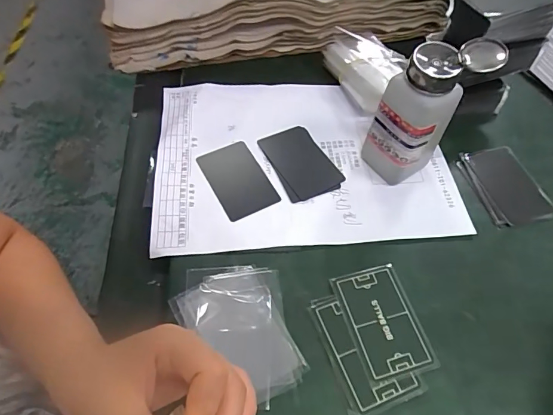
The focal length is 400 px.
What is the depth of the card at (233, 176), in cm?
39.5
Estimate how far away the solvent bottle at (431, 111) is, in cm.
36.0
